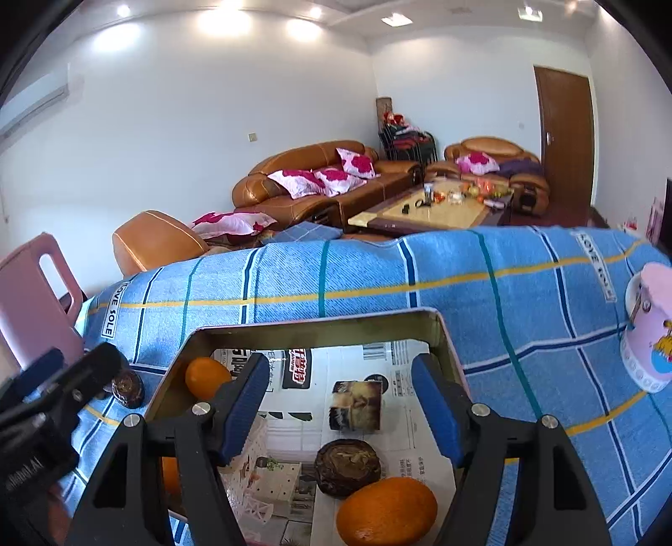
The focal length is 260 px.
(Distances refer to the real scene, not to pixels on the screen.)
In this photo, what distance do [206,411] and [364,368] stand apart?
13.8 cm

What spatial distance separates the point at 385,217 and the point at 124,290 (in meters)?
1.28

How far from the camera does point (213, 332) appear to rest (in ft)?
0.64

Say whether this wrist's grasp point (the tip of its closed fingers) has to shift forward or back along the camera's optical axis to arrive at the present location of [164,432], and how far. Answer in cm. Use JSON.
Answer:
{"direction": "back", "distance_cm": 7.0}

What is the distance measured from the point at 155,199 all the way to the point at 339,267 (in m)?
2.18

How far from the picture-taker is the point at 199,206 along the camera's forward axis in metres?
1.98

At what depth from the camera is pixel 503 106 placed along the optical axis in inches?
93.34

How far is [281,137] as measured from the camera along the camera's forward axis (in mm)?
2400

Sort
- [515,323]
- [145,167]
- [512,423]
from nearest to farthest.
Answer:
[512,423] < [515,323] < [145,167]

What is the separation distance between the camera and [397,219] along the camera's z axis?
1.31m

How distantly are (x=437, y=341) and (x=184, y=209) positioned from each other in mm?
2319

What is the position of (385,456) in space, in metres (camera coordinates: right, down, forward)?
(0.028, 0.101, 0.131)

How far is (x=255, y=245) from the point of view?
1.33 meters

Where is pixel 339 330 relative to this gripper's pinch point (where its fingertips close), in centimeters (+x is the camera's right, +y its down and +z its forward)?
(-0.1, -0.6, 6.0)

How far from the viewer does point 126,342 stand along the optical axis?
240 mm

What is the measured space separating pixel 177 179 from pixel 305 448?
2.33 metres

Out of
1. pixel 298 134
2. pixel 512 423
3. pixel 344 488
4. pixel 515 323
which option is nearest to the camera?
pixel 512 423

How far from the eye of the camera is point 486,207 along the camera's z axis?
4.351 ft

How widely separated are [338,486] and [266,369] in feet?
0.24

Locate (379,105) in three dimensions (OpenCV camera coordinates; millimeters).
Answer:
(668, -3004, 3395)

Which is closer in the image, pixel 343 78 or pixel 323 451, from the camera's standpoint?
pixel 323 451

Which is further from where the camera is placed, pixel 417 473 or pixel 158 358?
pixel 158 358

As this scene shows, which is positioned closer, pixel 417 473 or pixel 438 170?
pixel 417 473

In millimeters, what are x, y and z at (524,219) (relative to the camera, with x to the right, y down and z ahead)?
(1927, -728, 2108)

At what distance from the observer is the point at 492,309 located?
19.2cm

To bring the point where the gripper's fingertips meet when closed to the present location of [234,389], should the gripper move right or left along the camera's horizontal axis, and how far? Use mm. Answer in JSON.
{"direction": "left", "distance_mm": 38}

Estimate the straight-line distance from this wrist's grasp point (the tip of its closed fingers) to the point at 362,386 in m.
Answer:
0.03
